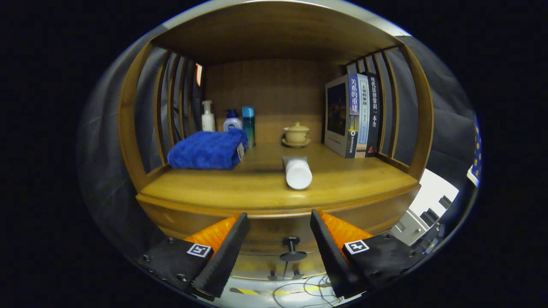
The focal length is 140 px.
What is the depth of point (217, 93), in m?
0.42
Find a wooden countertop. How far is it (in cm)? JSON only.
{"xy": [257, 188], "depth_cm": 20.5}
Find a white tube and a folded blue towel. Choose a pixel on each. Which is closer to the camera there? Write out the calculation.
White tube: at (298, 171), depth ≈ 18.7 cm
Folded blue towel: at (207, 150), depth ≈ 26.0 cm
Comparison: 18.7 < 26.0
Closer to the camera: white tube
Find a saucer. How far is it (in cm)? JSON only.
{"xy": [296, 145], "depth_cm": 41.1}
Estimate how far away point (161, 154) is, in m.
0.24
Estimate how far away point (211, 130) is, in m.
0.43
